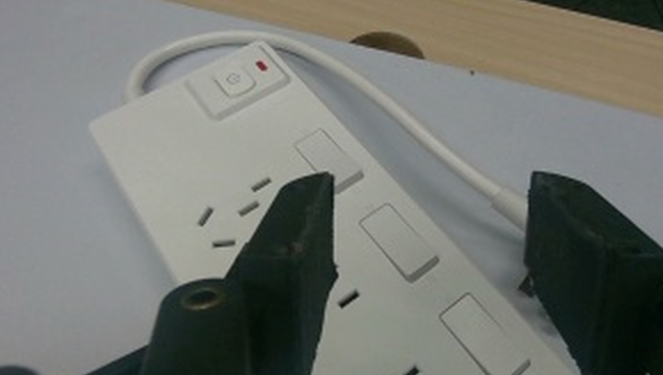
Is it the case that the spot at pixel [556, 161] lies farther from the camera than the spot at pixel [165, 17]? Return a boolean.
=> False
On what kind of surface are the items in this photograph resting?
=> They are resting on a flat, pale greyish surface.
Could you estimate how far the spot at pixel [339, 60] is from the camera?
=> I'd say 26.0 centimetres.
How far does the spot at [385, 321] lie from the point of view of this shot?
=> Looks like 16.2 centimetres.
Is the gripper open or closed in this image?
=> The gripper is open.
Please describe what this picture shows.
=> The picture shows a white power strip with switches, sockets and a white cable lying on a pale surface, with the dark jaws of a gripper in the foreground and a light wooden surface in the background.
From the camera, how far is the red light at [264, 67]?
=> I'd say 22.3 centimetres.
